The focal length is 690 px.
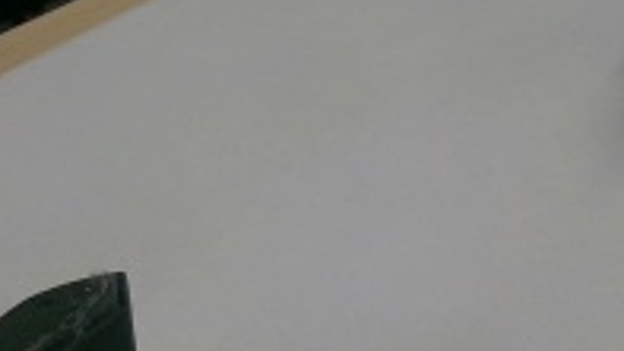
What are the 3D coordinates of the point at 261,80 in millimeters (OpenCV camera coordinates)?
(-27, -52, 401)

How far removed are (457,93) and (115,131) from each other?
0.589ft

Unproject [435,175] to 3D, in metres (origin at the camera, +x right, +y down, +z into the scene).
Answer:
(0.057, 0.000, 0.315)

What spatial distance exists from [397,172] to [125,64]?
0.643 feet

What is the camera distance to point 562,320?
0.777 feet

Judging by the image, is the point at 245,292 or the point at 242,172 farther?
the point at 242,172

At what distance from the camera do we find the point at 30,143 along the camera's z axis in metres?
0.373

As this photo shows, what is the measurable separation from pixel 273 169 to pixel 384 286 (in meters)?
0.096

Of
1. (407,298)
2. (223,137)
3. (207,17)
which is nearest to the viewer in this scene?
(407,298)

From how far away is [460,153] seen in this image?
32.6 cm

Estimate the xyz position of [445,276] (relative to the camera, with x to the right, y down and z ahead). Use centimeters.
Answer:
(5.2, 3.9, 26.2)

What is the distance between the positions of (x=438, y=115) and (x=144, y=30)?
0.213 metres

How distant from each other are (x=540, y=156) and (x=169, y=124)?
18.9 centimetres

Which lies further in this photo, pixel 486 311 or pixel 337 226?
pixel 337 226

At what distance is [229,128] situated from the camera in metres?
0.366

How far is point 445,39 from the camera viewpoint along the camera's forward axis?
0.422 meters

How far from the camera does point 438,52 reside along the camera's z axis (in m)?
0.409

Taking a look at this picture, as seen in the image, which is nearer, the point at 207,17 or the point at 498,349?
the point at 498,349

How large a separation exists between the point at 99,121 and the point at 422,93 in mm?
171

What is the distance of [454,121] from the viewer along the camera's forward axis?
34.8cm

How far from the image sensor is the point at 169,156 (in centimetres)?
35.0

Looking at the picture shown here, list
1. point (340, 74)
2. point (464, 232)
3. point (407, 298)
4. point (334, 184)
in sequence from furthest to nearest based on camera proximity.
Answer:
point (340, 74) > point (334, 184) > point (464, 232) > point (407, 298)

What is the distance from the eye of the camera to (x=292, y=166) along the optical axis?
0.333m
